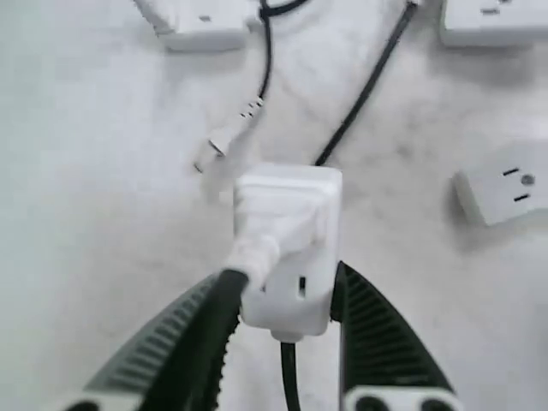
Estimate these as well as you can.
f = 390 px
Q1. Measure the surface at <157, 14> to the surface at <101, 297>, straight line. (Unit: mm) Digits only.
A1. 169

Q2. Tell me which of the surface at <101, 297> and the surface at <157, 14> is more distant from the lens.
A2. surface at <101, 297>

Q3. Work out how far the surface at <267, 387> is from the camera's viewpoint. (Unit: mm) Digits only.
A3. 223

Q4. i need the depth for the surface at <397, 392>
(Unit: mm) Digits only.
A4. 80

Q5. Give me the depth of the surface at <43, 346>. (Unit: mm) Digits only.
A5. 262

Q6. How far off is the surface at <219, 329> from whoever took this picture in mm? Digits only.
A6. 98

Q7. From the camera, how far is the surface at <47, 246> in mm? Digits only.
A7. 253

